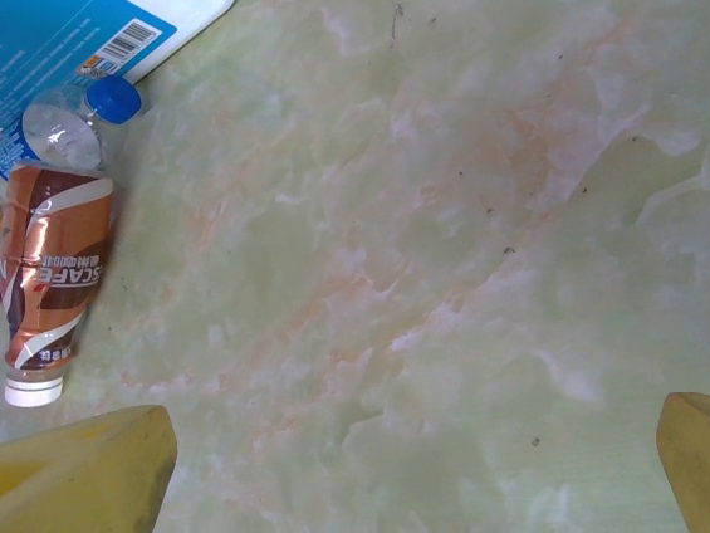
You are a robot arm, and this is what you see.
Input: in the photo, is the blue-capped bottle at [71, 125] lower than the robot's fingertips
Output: no
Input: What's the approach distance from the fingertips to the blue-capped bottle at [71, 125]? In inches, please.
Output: 10.9
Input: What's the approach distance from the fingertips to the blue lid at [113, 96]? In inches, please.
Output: 10.7
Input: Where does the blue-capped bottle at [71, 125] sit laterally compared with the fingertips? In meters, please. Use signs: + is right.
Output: -0.241
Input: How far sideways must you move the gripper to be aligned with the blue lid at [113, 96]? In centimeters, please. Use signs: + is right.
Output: -20.2
